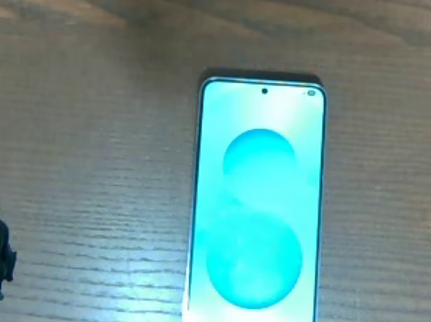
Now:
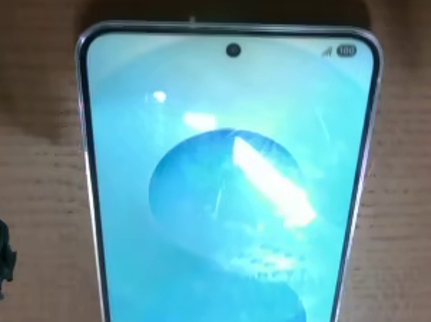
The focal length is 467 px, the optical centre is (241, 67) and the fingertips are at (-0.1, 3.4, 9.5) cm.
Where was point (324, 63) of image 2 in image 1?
[302, 98]
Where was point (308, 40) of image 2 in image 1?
[295, 88]
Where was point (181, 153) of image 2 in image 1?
[240, 140]
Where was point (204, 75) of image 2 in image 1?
[252, 101]
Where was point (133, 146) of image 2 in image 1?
[219, 135]
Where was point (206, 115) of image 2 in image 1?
[252, 120]
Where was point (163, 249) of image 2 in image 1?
[226, 194]
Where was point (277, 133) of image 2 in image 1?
[282, 131]
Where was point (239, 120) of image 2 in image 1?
[266, 124]
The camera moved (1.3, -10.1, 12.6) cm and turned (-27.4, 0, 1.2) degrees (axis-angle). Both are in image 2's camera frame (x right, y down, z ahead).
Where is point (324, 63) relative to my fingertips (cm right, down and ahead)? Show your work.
In image 1: (302, 98)
Lens distortion: small
Without the rotation = (302, 98) rotated by (27.4, 0, -1.2) degrees = (306, -139)
Disparity in y = -139 - 63 = -202 px
Pixels from centre = -139 - 67 = -206 px
Depth = (focal length · move down - pixels from centre · move ahead) / disparity = (467 · (-10.1) - (-206) · 12.6) / (-202) = (-4716.7 - (-2595.6)) / (-202) = -2121.1 / (-202) = 10.5 cm
Right of the camera = (x - centre x) · depth / focal length = (324 - 241) · 10.5 / 467 = 1.9 cm
Down from the camera = (y - centre y) · depth / focal length = (63 - 67) · 10.5 / 467 = -0.1 cm
From the fingertips = (right, down, depth) - fingertips = (1.9, -0.1, 10.5) - (-0.1, 3.4, 9.5) = (2.0, -3.5, 1.0) cm
Between the fingers? no
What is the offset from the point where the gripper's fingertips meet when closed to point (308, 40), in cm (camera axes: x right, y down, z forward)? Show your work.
In image 1: (295, 88)
Lens distortion: small
Without the rotation = (295, 88) rotated by (27.4, 0, -1.2) degrees = (298, -150)
Disparity in y = -150 - 40 = -190 px
Pixels from centre = -150 - 67 = -217 px
Depth = (focal length · move down - pixels from centre · move ahead) / disparity = (467 · (-10.1) - (-217) · 12.6) / (-190) = (-4716.7 - (-2734.2)) / (-190) = -1982.5 / (-190) = 10.4 cm
Right of the camera = (x - centre x) · depth / focal length = (308 - 241) · 10.4 / 467 = 1.5 cm
Down from the camera = (y - centre y) · depth / focal length = (40 - 67) · 10.4 / 467 = -0.6 cm
From the fingertips = (right, down, depth) - fingertips = (1.5, -0.6, 10.4) - (-0.1, 3.4, 9.5) = (1.6, -4.0, 0.9) cm
Between the fingers? no
